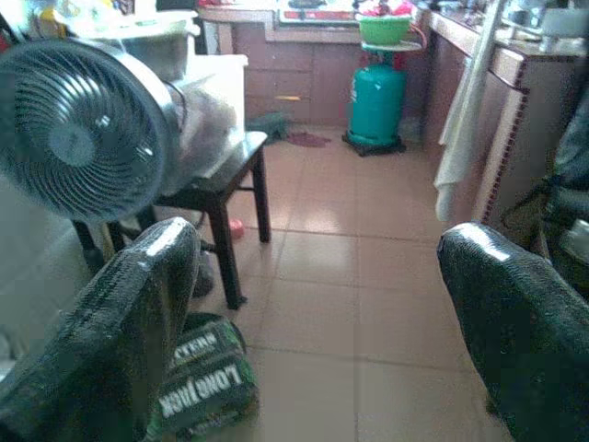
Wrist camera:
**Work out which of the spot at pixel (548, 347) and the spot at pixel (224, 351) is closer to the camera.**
The spot at pixel (548, 347).

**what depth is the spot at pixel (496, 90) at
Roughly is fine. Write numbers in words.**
Forty inches.

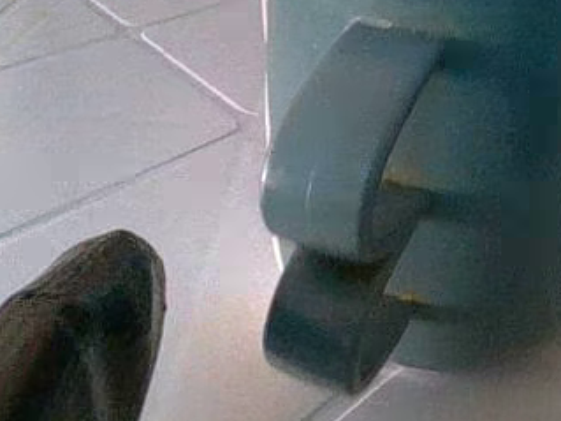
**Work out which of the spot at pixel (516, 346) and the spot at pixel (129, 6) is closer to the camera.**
The spot at pixel (516, 346).

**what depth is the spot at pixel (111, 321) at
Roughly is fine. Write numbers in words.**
Three inches.

